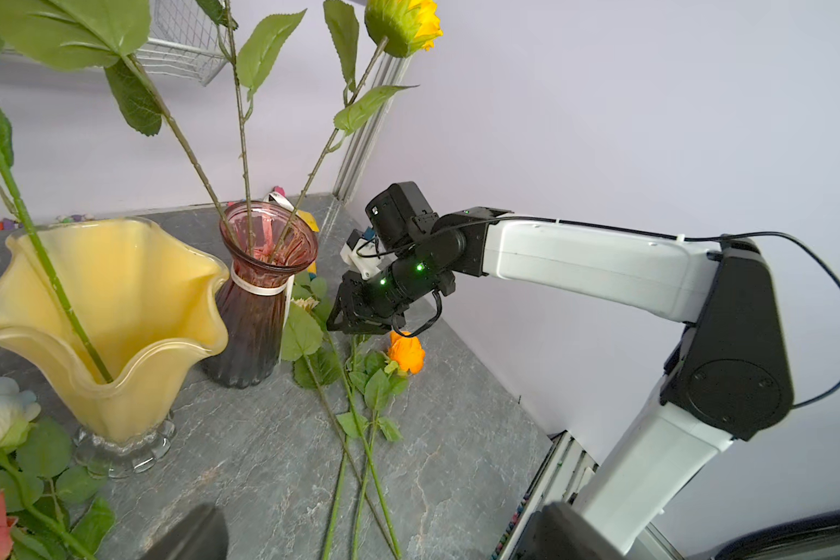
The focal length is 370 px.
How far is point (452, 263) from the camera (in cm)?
37.8
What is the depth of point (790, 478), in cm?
53.2
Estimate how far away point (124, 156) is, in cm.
55.4
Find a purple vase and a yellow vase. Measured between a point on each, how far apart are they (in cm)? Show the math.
Purple vase: at (253, 299), depth ≈ 39.6 cm
Yellow vase: at (140, 284), depth ≈ 31.1 cm
Difference in the image plane ≈ 6.8 cm
Depth difference = 39.6 - 31.1 = 8.5 cm
Distance = √(difference in the image plane² + depth difference²) = √(6.8² + 8.5²) = 10.9 cm
